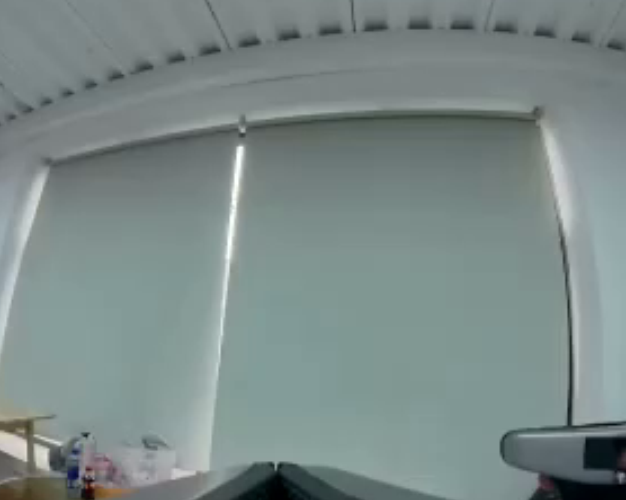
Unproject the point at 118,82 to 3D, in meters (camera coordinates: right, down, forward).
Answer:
(-1.291, -1.191, 2.016)

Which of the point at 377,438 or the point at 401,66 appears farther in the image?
the point at 401,66

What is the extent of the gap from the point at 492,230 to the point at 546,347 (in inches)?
24.10

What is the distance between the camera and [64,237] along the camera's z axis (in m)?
2.028

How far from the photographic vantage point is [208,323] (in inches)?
66.20

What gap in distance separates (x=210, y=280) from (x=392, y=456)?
4.125ft

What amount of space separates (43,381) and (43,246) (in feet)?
3.229

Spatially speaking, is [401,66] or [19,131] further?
[19,131]

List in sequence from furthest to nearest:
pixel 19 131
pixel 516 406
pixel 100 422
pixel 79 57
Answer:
pixel 19 131
pixel 79 57
pixel 100 422
pixel 516 406

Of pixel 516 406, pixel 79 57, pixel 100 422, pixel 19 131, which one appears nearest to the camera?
pixel 516 406

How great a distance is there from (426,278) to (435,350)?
1.112ft

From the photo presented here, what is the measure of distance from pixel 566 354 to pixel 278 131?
192.8 centimetres

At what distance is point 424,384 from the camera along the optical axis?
4.706 feet

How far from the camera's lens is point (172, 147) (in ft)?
6.926

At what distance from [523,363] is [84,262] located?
8.383ft

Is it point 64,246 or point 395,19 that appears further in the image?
point 64,246

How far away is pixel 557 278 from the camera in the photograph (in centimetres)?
150.4

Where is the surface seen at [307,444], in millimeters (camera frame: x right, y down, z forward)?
(-10, 889, 1404)

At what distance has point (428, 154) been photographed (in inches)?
71.39

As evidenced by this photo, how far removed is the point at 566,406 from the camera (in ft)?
4.273

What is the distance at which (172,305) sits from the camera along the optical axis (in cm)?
174.4

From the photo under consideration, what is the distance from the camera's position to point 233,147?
2.025m

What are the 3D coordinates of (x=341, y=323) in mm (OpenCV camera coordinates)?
(136, 343, 1579)
